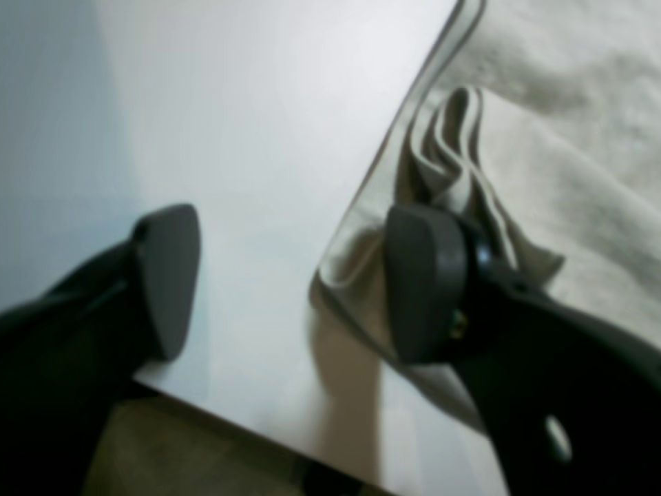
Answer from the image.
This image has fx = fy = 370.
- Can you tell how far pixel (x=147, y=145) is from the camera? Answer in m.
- 0.114m.
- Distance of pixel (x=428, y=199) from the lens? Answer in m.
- 0.126m.
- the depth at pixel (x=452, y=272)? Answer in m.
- 0.078m.
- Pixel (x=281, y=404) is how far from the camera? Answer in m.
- 0.127m.
